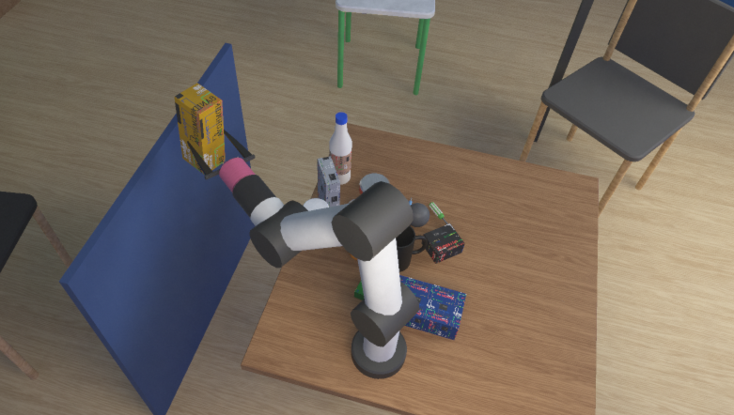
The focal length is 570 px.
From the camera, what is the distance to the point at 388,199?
95.0 cm

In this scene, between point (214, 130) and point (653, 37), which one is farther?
point (653, 37)

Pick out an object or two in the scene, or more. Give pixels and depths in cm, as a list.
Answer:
- bottle (341, 148): 150.8 cm
- box (435, 308): 132.0 cm

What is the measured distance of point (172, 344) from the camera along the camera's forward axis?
175.2 centimetres

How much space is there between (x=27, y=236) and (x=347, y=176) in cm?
143.0

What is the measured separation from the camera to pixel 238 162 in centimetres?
120.5

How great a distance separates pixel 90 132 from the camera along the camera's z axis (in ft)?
8.499

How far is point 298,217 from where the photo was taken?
1.080 metres

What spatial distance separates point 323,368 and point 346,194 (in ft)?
1.667

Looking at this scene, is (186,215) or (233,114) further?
(233,114)

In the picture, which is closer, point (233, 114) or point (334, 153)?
point (334, 153)

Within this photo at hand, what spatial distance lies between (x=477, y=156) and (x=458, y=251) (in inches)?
14.56

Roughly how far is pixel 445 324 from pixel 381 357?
16.7 centimetres

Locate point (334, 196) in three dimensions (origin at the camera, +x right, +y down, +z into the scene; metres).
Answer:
(-0.082, -0.027, 1.426)

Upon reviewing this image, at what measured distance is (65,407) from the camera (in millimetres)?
1828

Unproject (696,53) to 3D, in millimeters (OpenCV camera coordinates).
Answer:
(1177, -552, 2078)

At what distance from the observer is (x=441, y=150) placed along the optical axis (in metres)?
1.723

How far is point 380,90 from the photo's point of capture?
2.876m
